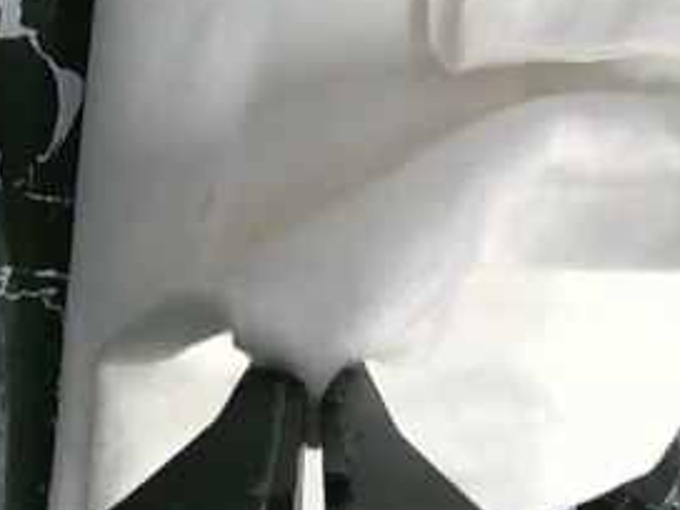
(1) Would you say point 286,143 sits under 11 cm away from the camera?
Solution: Nope.
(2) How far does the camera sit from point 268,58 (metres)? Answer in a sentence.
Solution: The distance between the lens and point 268,58 is 0.157 m.
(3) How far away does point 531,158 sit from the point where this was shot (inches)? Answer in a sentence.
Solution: The range from the camera to point 531,158 is 7.5 in.
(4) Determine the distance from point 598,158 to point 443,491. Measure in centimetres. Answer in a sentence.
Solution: The 3D distance between point 598,158 and point 443,491 comes to 12.9 cm.
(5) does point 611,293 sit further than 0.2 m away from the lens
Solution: Yep.
